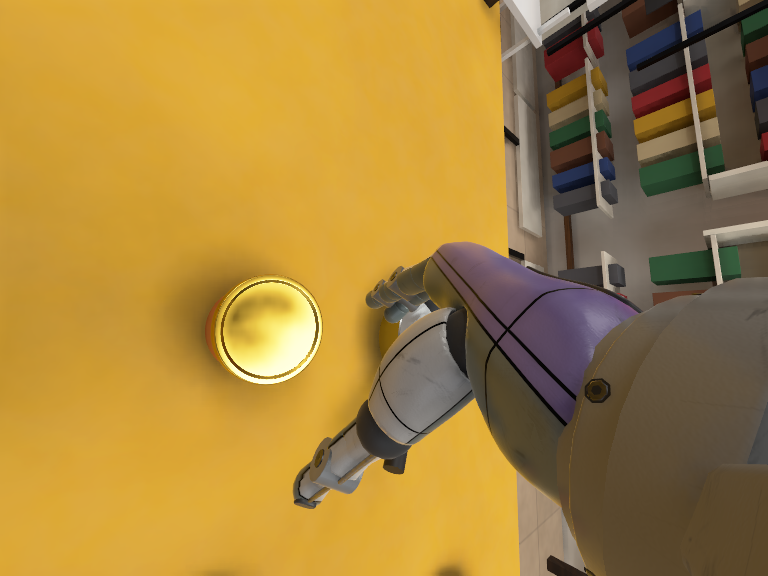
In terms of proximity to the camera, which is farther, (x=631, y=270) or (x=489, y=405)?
(x=631, y=270)

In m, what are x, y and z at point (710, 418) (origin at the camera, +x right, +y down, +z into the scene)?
(0.036, 0.014, 0.033)

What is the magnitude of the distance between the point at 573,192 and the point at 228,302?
2.62m

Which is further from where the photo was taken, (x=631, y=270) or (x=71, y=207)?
(x=631, y=270)

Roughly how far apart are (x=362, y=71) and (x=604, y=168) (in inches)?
93.19

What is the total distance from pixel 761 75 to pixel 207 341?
2.80m

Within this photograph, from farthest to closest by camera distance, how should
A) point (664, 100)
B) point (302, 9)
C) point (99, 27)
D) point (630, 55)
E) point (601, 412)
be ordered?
point (630, 55) > point (664, 100) > point (302, 9) > point (99, 27) > point (601, 412)

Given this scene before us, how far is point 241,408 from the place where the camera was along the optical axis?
0.29 metres

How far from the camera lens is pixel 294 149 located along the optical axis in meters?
0.35

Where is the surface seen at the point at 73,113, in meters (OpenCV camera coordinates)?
(-0.235, -0.132, 0.229)

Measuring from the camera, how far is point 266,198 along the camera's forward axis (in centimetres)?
32.1

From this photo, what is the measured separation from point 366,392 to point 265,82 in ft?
1.24

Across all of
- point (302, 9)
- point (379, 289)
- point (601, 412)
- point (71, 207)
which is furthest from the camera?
point (302, 9)

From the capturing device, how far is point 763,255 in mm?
1712

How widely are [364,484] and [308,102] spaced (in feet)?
1.53

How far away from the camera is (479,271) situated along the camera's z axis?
0.10m

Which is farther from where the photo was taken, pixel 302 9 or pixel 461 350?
pixel 302 9

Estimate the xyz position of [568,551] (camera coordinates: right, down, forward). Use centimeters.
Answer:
(148.0, 211.4, 243.2)

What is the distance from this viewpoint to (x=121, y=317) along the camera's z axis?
0.24 meters

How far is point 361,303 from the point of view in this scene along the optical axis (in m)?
0.39

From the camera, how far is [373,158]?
1.406 ft

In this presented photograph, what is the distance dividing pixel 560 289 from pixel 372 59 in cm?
50.9

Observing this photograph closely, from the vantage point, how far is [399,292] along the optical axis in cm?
17.9
